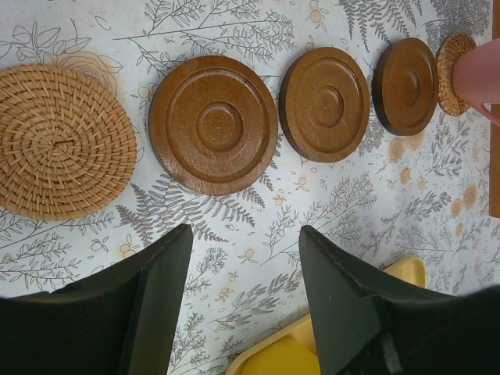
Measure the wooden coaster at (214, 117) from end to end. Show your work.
Actual size ≈ 10.7 cm
Edge pixels: (177, 180), (251, 69)
Apparent size = √((251 − 177)² + (180 − 69)²) = 133 px
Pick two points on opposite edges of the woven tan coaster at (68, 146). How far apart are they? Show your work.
Actual size ≈ 9.6 cm
Edge pixels: (68, 69), (68, 219)
Apparent size = 219 − 69 = 150 px
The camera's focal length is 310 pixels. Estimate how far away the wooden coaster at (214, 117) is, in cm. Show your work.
Depth = focal length × actual size / apparent size = 310 × 10.7 / 133 = 24.9 cm
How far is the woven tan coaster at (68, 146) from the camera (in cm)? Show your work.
Depth = focal length × actual size / apparent size = 310 × 9.6 / 150 = 19.8 cm
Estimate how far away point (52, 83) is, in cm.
18.7
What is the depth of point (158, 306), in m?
0.099
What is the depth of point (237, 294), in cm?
28.3
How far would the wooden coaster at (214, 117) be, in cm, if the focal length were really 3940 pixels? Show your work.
Depth = focal length × actual size / apparent size = 3940 × 10.7 / 133 = 317.0 cm
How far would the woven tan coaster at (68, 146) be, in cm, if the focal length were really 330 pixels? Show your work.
Depth = focal length × actual size / apparent size = 330 × 9.6 / 150 = 21.1 cm
